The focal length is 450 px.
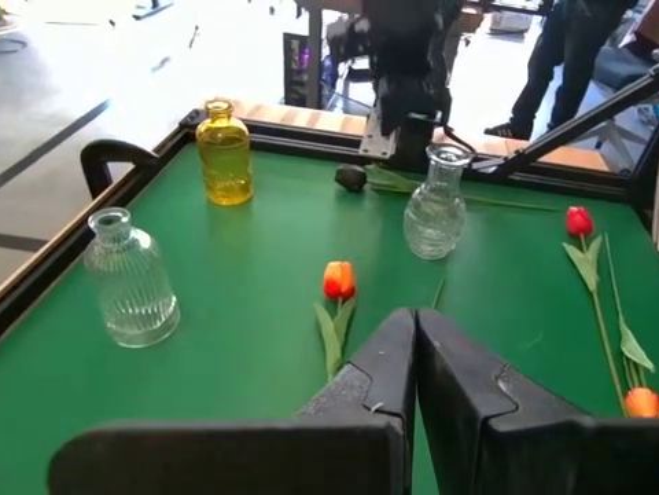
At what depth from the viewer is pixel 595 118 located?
0.596 meters

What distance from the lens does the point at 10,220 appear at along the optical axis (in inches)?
73.21

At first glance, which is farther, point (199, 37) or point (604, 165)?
point (199, 37)

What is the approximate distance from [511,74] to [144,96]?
8.748 feet

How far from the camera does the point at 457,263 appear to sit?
0.539 metres

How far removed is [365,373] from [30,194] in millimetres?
2323

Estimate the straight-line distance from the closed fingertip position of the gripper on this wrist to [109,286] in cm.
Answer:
34.7

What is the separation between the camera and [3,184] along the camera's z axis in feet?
6.721

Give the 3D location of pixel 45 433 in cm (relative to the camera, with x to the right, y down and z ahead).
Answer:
(-22.0, 14.5, 36.5)

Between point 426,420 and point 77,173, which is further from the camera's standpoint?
point 77,173

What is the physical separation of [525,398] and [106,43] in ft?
13.499

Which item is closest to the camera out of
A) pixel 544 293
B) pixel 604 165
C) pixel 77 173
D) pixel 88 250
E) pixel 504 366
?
pixel 504 366

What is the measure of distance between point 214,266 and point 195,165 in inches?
8.97

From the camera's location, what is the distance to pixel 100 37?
3.577 meters

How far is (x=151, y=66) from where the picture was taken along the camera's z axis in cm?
319.7

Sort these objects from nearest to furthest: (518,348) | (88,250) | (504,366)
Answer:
(504,366)
(88,250)
(518,348)

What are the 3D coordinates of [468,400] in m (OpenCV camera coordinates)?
(0.020, 0.022, 0.061)

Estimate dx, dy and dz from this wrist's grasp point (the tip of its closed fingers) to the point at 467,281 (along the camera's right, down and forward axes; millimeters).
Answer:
(144, 20, 408)

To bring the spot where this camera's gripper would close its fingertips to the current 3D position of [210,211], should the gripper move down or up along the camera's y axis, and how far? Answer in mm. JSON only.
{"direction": "up", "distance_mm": 67}

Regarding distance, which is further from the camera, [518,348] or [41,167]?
[41,167]

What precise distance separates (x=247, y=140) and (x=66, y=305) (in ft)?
0.912

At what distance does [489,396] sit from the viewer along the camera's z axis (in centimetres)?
6.1

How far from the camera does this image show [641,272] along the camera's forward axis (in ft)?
1.768

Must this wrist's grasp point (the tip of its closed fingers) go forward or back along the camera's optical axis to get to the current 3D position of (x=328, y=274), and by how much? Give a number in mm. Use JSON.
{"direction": "forward", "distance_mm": 368}

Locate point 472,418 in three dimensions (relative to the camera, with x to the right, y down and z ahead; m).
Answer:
(0.020, 0.024, 0.059)

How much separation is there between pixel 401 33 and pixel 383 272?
0.257m

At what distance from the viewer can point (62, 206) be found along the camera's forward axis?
1945 mm
